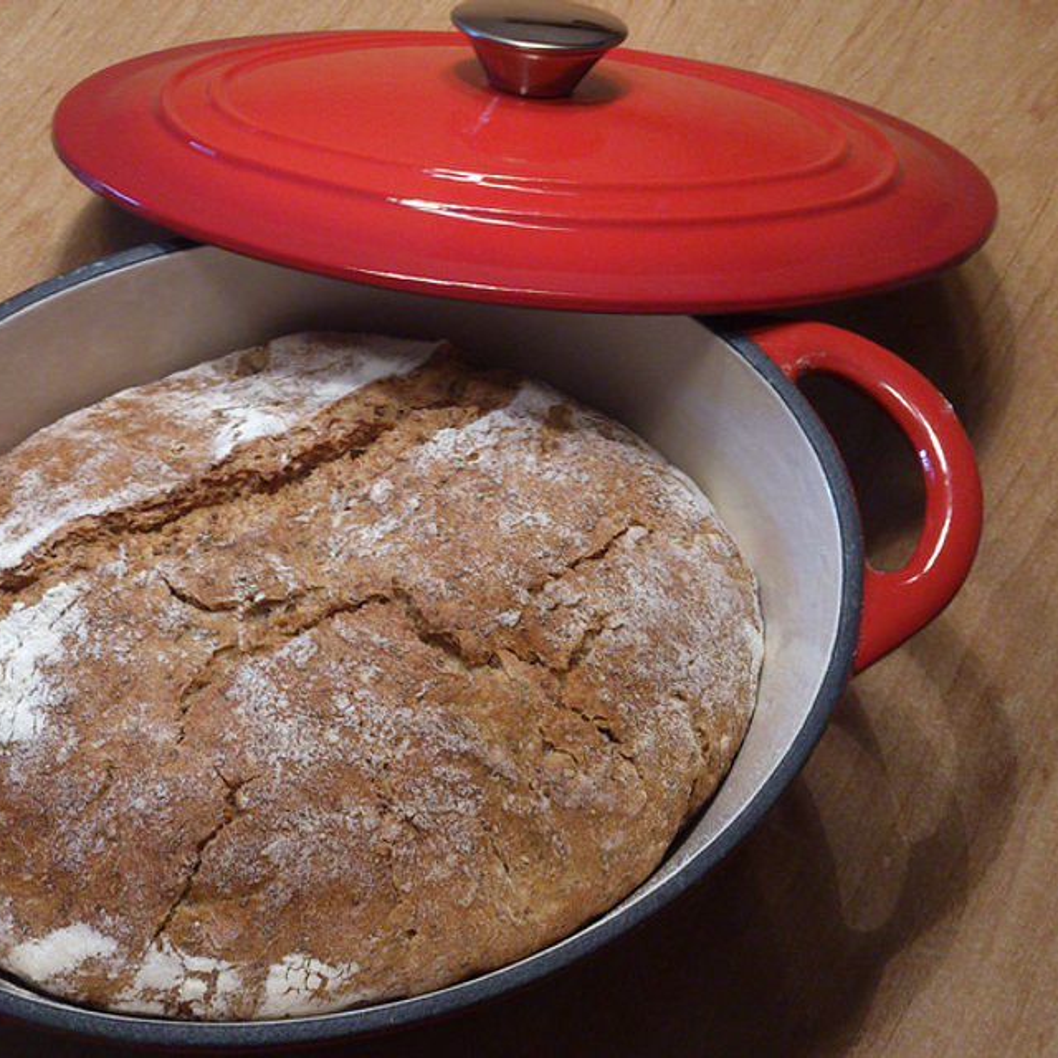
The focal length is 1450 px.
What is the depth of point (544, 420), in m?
0.435
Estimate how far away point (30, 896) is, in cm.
35.6
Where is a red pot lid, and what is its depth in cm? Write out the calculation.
Position in the image: (524, 177)
Edges: (55, 131), (987, 217)
Size in pixels = sqrt((987 - 55)**2 + (217 - 131)**2) = 936 px
Actual size ~ 26.5 cm
Depth = focal length * actual size / size in pixels = 1450 * 26.5 / 936 = 41.1 cm
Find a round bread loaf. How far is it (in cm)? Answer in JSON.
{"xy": [298, 685], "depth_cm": 36.5}
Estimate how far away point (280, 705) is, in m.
0.363
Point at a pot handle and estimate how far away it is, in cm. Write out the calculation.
Position in the image: (938, 465)
Edges: (852, 333), (938, 610)
Size in pixels = sqrt((938 - 852)**2 + (610 - 333)**2) = 290 px
Actual size ~ 7.8 cm
Depth = focal length * actual size / size in pixels = 1450 * 7.8 / 290 = 39.0 cm
